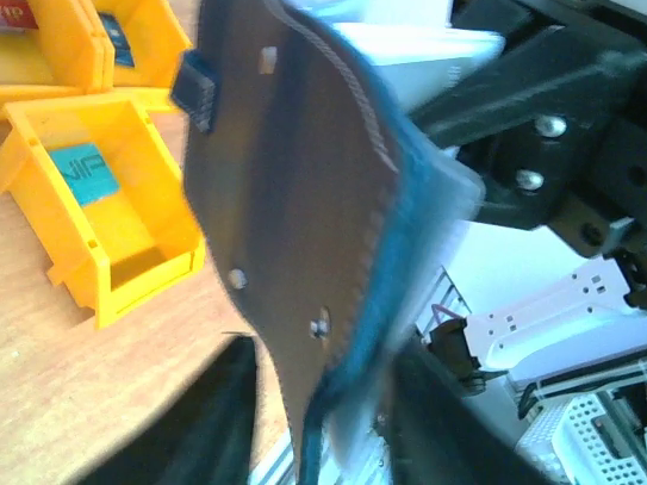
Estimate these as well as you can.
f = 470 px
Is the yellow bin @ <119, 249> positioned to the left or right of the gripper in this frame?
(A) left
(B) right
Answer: (A) left
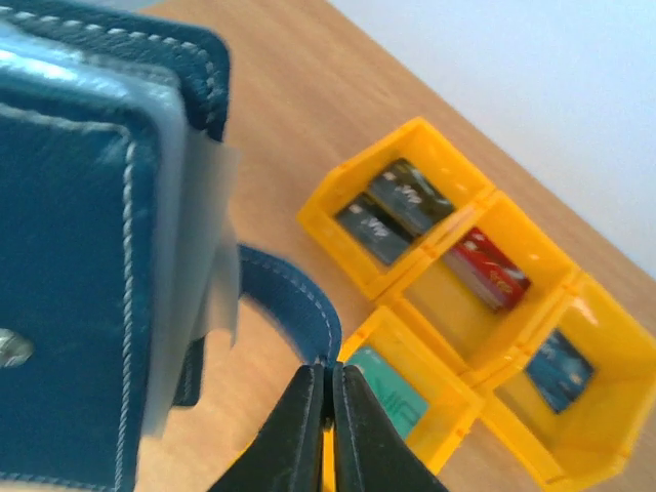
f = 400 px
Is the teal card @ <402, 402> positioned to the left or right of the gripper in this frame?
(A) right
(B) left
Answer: (A) right
